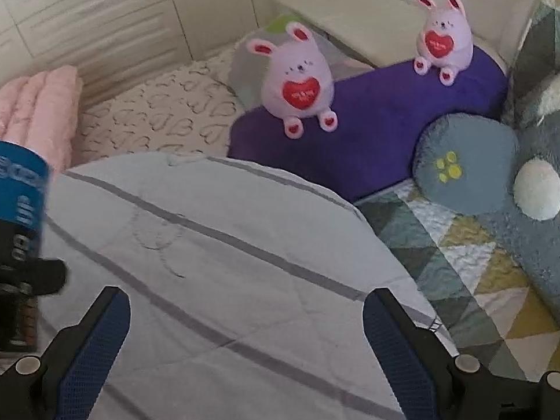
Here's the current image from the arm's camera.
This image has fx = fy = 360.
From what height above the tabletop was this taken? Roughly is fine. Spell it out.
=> one hundred ninety-six millimetres
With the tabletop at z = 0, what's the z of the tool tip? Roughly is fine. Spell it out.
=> seventy-nine millimetres
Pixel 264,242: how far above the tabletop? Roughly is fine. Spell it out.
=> zero millimetres
